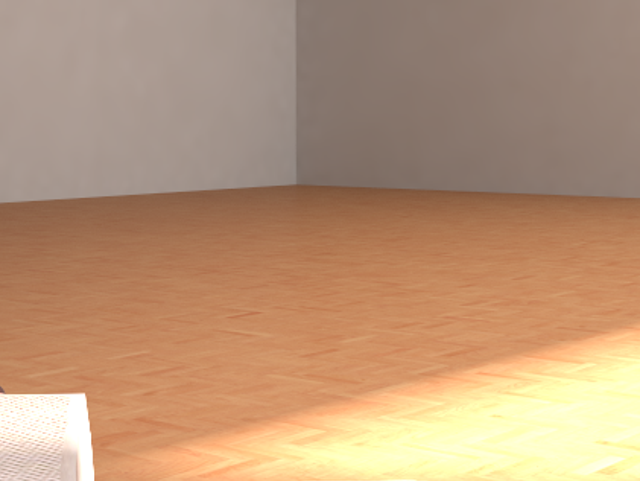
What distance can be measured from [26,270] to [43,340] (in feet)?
8.79

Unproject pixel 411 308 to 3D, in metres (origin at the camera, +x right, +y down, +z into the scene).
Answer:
(0.44, 0.33, 6.83)

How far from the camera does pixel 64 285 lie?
7.57 metres

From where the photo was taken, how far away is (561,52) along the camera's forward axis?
16598 mm

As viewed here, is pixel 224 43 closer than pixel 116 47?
No

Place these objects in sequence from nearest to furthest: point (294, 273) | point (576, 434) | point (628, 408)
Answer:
1. point (576, 434)
2. point (628, 408)
3. point (294, 273)

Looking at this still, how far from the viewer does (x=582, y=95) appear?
54.1ft

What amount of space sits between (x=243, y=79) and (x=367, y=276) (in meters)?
10.3

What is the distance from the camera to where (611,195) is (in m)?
16.4

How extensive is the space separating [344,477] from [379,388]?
119 centimetres

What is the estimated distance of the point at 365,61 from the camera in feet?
60.0

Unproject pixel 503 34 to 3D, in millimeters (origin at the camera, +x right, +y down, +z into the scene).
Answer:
(2272, -2570, 17033)

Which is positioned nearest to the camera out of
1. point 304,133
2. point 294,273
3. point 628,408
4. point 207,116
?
point 628,408

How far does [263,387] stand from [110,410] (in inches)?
25.2

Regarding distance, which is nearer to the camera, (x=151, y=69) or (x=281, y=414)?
(x=281, y=414)

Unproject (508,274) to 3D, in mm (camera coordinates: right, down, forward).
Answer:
(1116, 198, 8314)

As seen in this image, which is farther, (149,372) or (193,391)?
(149,372)

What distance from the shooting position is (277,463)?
3.76 meters

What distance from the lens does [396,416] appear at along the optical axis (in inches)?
172

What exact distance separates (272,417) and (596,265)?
4946 mm

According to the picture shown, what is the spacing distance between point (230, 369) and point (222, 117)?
12.9 meters

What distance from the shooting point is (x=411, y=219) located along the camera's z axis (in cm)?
1264

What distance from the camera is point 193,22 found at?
678 inches
